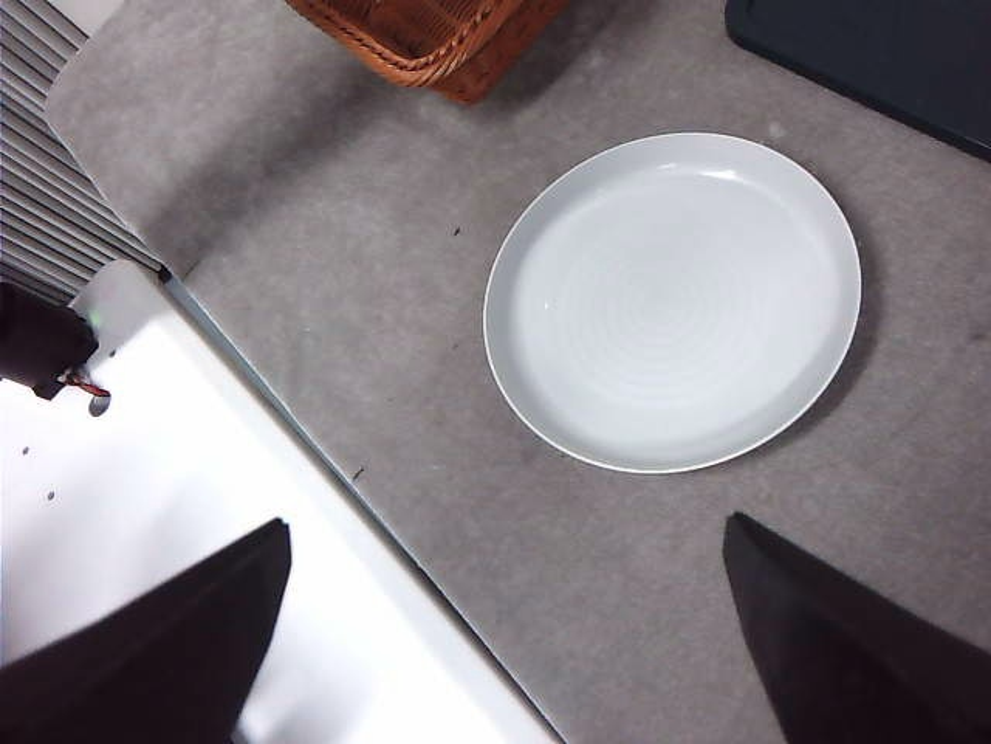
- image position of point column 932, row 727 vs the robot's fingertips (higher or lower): lower
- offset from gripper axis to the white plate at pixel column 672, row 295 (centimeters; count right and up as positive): (+9, -2)
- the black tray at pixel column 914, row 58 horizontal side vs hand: right
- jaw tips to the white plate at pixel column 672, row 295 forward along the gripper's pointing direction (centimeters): 25
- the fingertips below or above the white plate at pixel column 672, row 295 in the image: below
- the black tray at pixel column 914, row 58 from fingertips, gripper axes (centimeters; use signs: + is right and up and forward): (+21, +9, +28)
